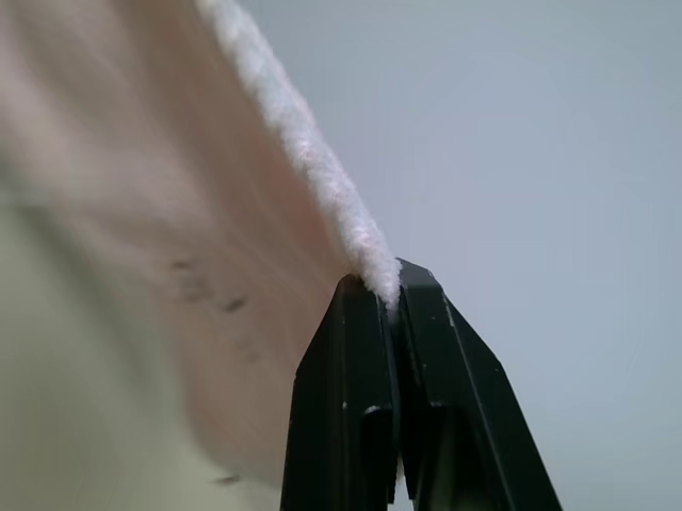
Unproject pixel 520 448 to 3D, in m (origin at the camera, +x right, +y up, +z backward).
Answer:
(0.025, -0.027, -0.058)

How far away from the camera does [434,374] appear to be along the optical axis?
6.2 centimetres

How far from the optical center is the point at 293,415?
0.06 meters

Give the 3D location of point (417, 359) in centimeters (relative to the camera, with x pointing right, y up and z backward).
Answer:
(1.2, -1.6, -6.4)

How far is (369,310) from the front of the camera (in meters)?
0.07

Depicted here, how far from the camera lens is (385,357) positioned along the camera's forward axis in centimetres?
6.4

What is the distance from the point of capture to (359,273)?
78 millimetres

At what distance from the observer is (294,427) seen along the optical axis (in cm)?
6.1

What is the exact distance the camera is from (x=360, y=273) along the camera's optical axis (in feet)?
0.26

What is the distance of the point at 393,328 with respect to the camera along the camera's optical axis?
2.87 inches

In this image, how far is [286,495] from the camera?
0.06m
